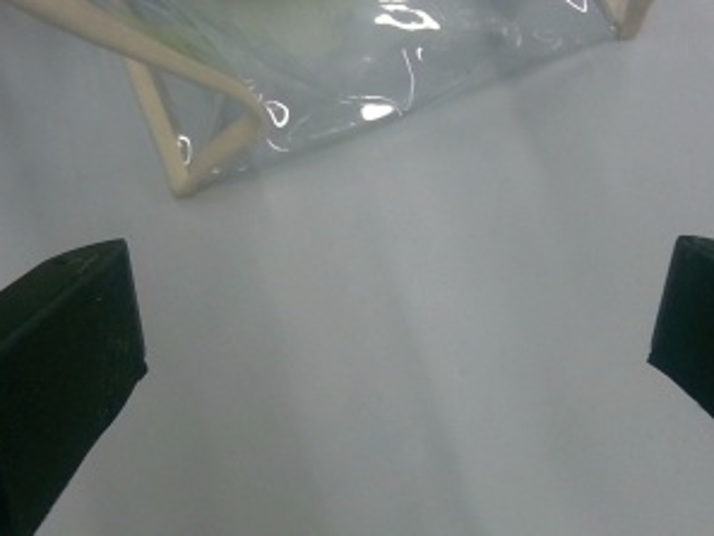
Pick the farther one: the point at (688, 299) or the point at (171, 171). The point at (171, 171)
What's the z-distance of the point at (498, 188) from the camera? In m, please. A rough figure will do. 0.25m
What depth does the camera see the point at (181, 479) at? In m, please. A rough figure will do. 0.23m
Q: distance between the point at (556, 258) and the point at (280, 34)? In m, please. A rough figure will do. 0.18m
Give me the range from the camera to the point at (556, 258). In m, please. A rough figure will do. 0.25m
